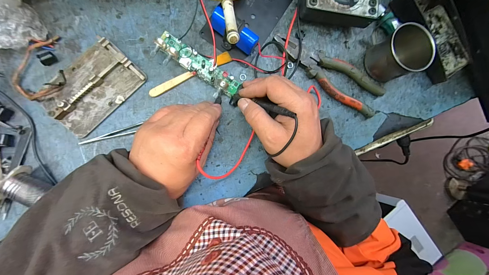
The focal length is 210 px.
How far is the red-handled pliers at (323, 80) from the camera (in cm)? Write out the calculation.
Edge pixels: (274, 37), (375, 114)
True size parallel to the image plane: about 19.9 cm
Apparent size = sqrt((375 - 274)^2 + (114 - 37)^2) = 127 px
Depth = focal length * true size / apparent size = 210 * 19.9 / 127 = 32.9 cm
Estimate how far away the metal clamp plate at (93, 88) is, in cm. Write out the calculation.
Edge pixels: (55, 119), (125, 54)
True size parallel to the image plane: about 12.4 cm
Apparent size = sqrt((125 - 55)^2 + (119 - 54)^2) = 96 px
Depth = focal length * true size / apparent size = 210 * 12.4 / 96 = 27.1 cm
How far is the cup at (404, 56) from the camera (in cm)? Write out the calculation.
Edge pixels: (371, 77), (430, 33)
True size parallel to the image plane: about 11.3 cm
Apparent size = sqrt((430 - 371)^2 + (77 - 33)^2) = 74 px
Depth = focal length * true size / apparent size = 210 * 11.3 / 74 = 32.1 cm
